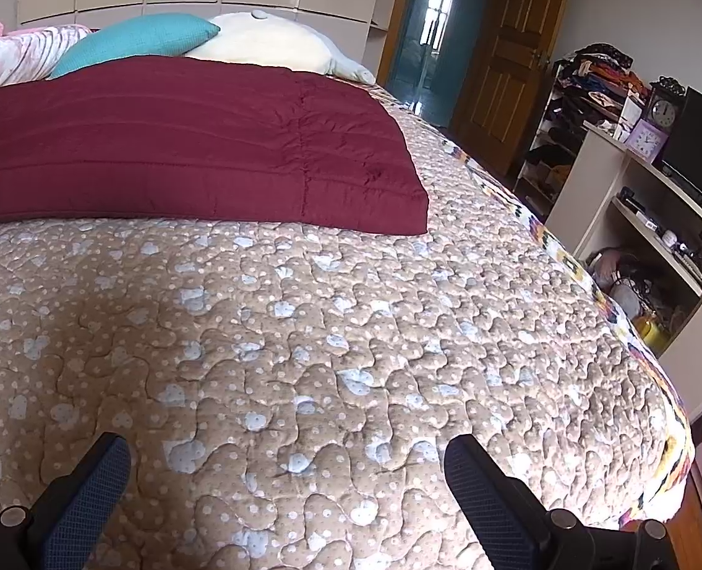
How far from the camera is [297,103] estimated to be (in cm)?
36.7

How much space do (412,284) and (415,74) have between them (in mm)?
3355

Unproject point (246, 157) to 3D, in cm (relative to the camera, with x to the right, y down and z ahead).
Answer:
(-7.4, -9.6, 26.4)

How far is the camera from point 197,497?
0.13m

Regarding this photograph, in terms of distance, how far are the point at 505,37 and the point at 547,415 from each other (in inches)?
126.14

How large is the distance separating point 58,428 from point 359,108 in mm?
410

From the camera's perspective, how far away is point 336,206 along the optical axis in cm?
28.3

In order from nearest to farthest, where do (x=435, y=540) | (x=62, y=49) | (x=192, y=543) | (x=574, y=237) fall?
1. (x=192, y=543)
2. (x=435, y=540)
3. (x=62, y=49)
4. (x=574, y=237)

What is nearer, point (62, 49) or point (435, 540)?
point (435, 540)

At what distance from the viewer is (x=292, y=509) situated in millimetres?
141

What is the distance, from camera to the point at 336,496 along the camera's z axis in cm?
15.0

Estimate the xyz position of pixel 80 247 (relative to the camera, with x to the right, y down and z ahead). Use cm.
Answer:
(-18.7, -3.2, 21.7)

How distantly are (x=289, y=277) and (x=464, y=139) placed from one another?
3.25 metres

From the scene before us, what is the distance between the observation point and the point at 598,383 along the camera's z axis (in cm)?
25.3

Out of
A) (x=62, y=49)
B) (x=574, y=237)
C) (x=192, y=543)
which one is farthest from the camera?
(x=574, y=237)

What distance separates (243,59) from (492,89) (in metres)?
2.49

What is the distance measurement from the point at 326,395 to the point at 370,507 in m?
0.06

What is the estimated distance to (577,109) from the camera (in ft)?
5.68

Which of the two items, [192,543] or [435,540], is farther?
[435,540]

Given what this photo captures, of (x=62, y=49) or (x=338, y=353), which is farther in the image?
(x=62, y=49)

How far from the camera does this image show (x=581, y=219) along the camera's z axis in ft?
4.98

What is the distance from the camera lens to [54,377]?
5.45 inches

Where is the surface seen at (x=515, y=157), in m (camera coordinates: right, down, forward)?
(1.194, -0.920, 2.436)
